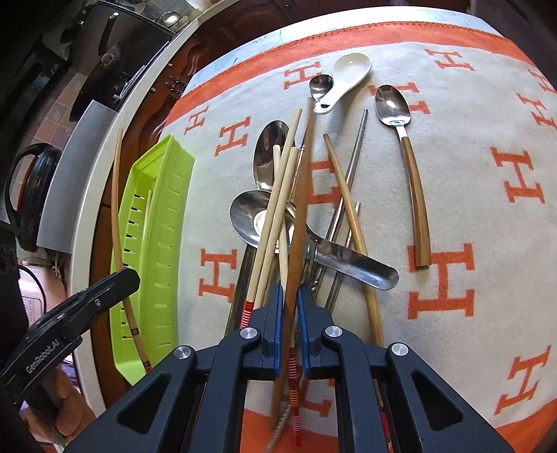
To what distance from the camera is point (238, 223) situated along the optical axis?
6.10 inches

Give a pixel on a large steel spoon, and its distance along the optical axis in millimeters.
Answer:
(250,220), 156 millimeters

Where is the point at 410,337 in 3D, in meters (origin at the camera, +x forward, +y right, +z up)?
(0.104, 0.074, -0.059)

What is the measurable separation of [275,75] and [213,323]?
0.29m

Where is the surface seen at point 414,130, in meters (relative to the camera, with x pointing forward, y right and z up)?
(0.126, 0.096, 0.083)

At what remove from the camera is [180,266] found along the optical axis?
20.8 centimetres

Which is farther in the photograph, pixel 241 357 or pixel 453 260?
pixel 453 260

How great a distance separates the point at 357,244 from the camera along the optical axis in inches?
4.89

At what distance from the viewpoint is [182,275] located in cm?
20.3

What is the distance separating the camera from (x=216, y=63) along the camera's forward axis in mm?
327

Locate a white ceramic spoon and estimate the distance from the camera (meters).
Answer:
[348, 75], 0.153 meters

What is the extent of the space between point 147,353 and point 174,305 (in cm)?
6.2

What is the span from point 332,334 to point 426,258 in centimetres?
7.4

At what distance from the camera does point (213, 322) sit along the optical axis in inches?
6.80

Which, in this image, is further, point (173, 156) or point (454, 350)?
point (173, 156)

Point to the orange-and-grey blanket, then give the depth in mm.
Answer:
(470, 209), 100 mm

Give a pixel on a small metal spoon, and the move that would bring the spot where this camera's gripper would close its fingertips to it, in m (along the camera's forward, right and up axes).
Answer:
[320,85], offset (0.035, 0.030, 0.184)

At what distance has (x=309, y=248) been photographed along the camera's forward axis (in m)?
0.13

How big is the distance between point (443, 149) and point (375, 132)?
0.180 feet

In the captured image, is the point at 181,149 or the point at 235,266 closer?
the point at 235,266

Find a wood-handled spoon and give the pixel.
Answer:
[413,174]

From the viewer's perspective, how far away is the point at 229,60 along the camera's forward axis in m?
0.30
